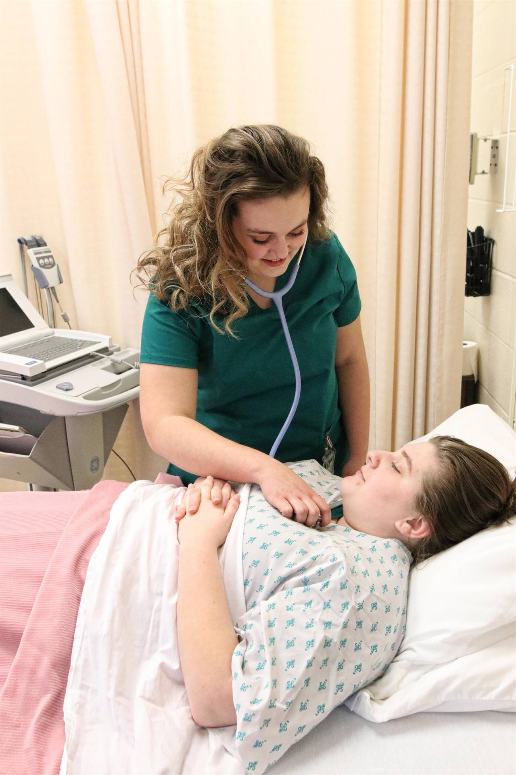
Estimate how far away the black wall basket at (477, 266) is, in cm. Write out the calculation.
Endpoints: (480, 226), (477, 297)
Actual size ≈ 25.2 cm
Size in pixels = √((480 - 477)² + (297 - 226)²) = 71 px
Focal length ≈ 630 px
Depth = focal length · actual size / size in pixels = 630 · 25.2 / 71 = 223.6 cm
